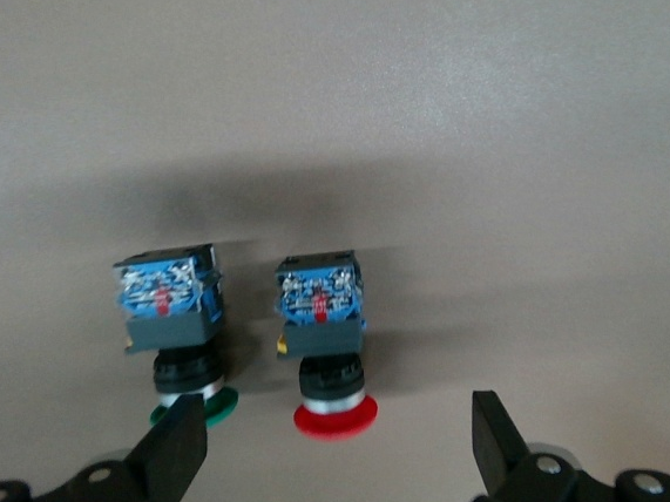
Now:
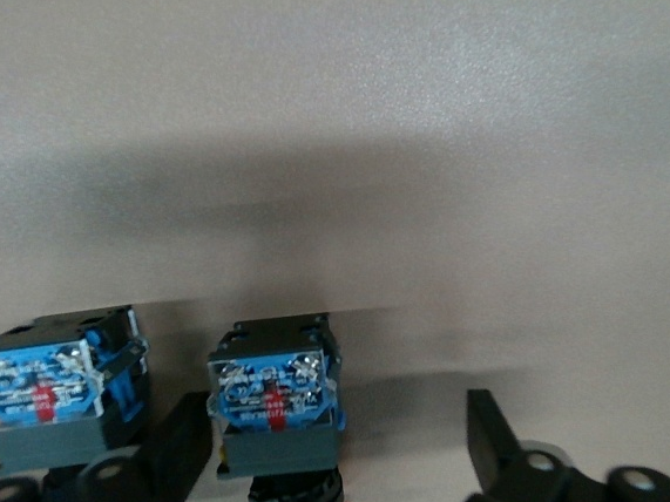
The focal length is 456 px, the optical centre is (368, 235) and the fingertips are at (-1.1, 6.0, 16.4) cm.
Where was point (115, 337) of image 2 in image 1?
[207, 260]
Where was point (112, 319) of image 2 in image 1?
[203, 249]
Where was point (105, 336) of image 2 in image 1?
[200, 259]
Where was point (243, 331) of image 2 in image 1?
[294, 259]
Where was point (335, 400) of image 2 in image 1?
[360, 307]
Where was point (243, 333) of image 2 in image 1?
[295, 260]
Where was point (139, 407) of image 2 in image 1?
[219, 314]
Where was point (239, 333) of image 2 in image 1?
[292, 260]
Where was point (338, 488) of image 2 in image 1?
[361, 372]
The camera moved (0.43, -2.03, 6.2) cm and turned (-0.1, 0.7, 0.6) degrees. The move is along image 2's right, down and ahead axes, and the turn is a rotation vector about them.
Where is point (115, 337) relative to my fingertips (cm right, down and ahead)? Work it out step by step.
Same point in image 1: (207, 260)
Lens distortion: small
Without the rotation = (207, 260) rotated by (0.1, -0.7, -0.6) degrees = (201, 261)
Parallax in x = 201 − 115 = 86 px
Pixels from centre = 201 − 368 = -167 px
Depth = (focal length × move right − pixels from centre × move ahead) ÷ parallax = (456 × 0.43 − (-167) × 6.2) ÷ 86 = (196.08 − (-1035.4)) ÷ 86 = 1231.48 ÷ 86 = 14.3 cm
Right of the camera = (x − centre x) × depth ÷ focal length = (115 − 368) × 14.3 ÷ 456 = -7.9 cm
Down from the camera = (y − centre y) × depth ÷ focal length = (337 − 235) × 14.3 ÷ 456 = 3.2 cm
Offset = (right, down, depth) − fingertips = (-7.9, 3.2, 14.3) − (-1.1, 6.0, 16.4) = (-6.8, -2.8, -2.1) cm
Between the fingers? no
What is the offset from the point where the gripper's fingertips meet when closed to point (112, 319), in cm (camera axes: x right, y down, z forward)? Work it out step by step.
Same point in image 1: (203, 249)
Lens distortion: small
Without the rotation = (203, 249) rotated by (0.1, -0.7, -0.6) degrees = (197, 250)
Parallax in x = 197 − 112 = 85 px
Pixels from centre = 197 − 368 = -171 px
Depth = (focal length × move right − pixels from centre × move ahead) ÷ parallax = (456 × 0.43 − (-171) × 6.2) ÷ 85 = (196.08 − (-1060.2)) ÷ 85 = 1256.28 ÷ 85 = 14.8 cm
Right of the camera = (x − centre x) × depth ÷ focal length = (112 − 368) × 14.8 ÷ 456 = -8.3 cm
Down from the camera = (y − centre y) × depth ÷ focal length = (319 − 235) × 14.8 ÷ 456 = 2.7 cm
Offset = (right, down, depth) − fingertips = (-8.3, 2.7, 14.8) − (-1.1, 6.0, 16.4) = (-7.2, -3.3, -1.6) cm
Between the fingers? no
